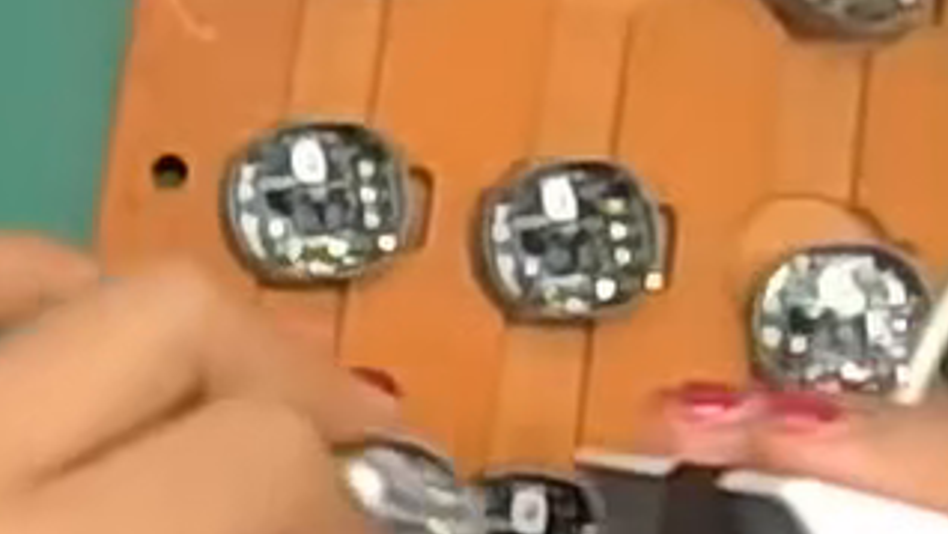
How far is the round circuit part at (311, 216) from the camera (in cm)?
35.9
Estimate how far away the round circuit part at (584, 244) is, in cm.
36.1
